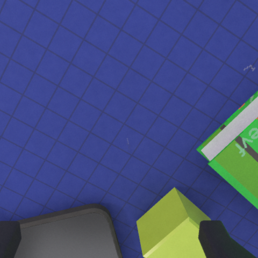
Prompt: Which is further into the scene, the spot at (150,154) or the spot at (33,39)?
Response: Looks like the spot at (150,154).

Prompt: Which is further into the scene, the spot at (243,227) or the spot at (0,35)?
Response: Looks like the spot at (243,227).

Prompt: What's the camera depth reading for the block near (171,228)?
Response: The block near (171,228) sits about 6.0 in away.

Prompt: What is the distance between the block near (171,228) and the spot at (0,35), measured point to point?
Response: Roughly 5.1 in.

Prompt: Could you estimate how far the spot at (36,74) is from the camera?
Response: The spot at (36,74) sits about 5.9 in away.

